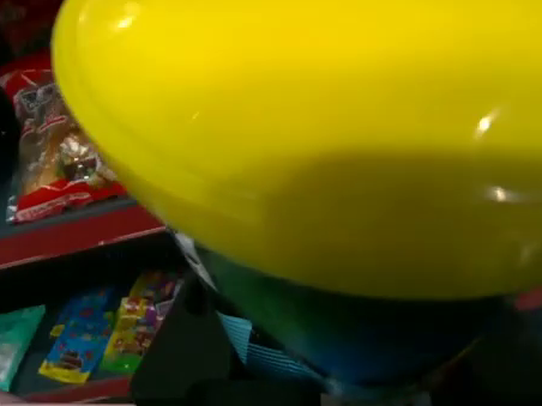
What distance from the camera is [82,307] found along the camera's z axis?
0.95m

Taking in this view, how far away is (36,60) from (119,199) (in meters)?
0.27

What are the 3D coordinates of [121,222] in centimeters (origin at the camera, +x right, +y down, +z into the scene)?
(-19.0, 2.5, 51.4)

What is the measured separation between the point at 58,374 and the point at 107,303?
0.560ft

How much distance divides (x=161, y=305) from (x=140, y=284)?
0.11 m

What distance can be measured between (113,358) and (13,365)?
0.29m

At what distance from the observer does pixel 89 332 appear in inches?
35.21

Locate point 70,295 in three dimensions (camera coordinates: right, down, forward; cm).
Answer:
(-50.1, 23.3, 100.9)

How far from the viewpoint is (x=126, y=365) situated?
2.633 feet

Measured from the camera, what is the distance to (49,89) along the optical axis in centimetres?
58.7

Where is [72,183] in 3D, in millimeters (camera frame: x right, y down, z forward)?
(-260, -25, 533)

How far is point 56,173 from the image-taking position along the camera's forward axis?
0.54m

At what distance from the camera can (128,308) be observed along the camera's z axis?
2.966ft

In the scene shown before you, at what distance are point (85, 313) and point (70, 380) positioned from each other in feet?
0.50

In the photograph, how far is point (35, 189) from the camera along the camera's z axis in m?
0.55

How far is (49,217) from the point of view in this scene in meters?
0.55

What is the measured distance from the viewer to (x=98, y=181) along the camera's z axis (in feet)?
1.72
